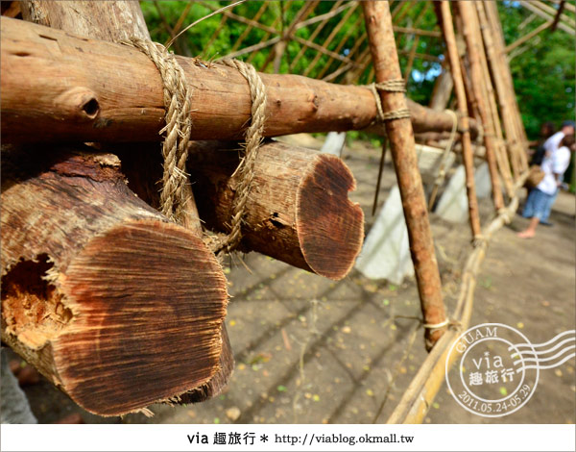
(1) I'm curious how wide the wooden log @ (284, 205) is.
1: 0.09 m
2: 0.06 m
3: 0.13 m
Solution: 3
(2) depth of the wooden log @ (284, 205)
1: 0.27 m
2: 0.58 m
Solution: 2
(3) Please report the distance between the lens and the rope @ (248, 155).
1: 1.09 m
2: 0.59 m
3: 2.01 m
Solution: 2
